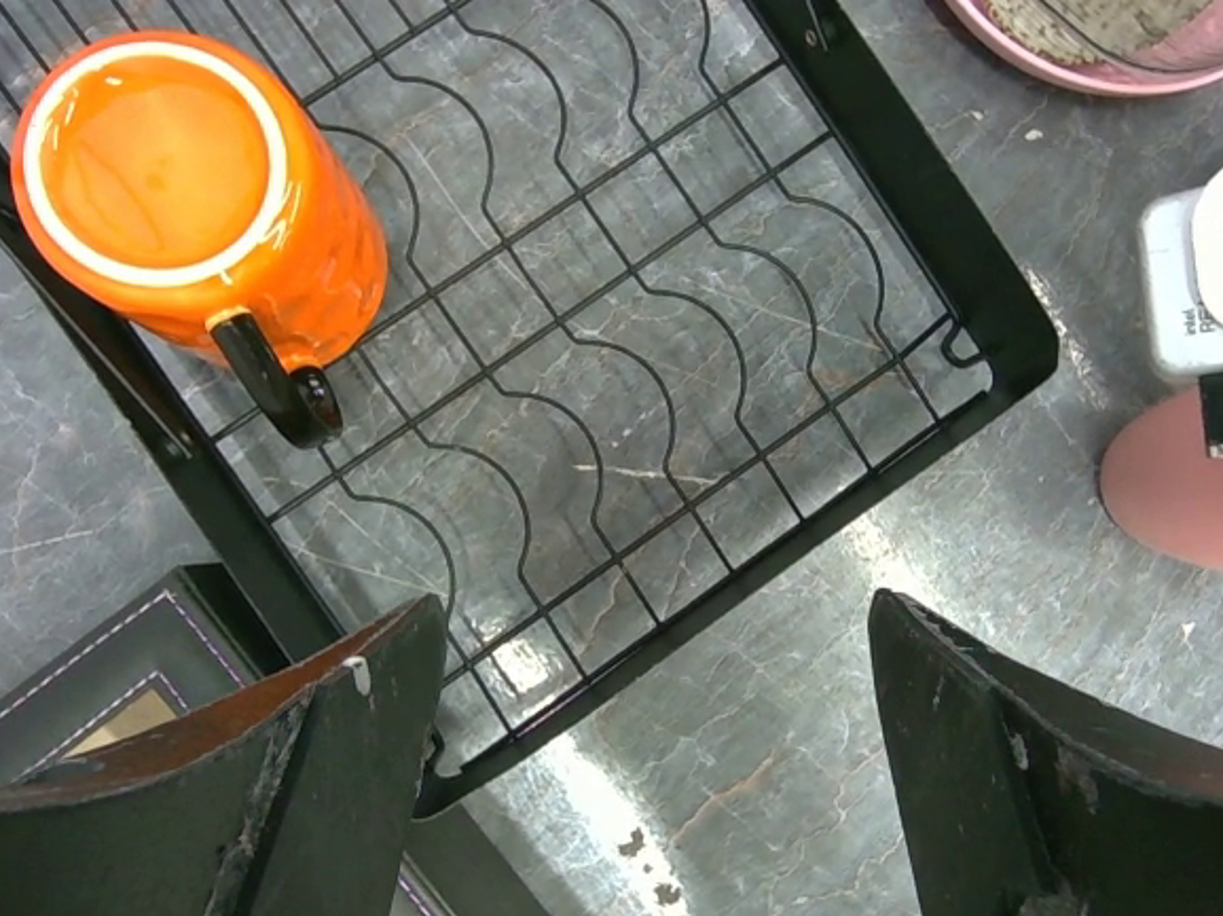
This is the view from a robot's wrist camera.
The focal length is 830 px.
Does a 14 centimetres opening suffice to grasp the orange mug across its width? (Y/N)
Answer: Y
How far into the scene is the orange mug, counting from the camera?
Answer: approximately 23.4 centimetres
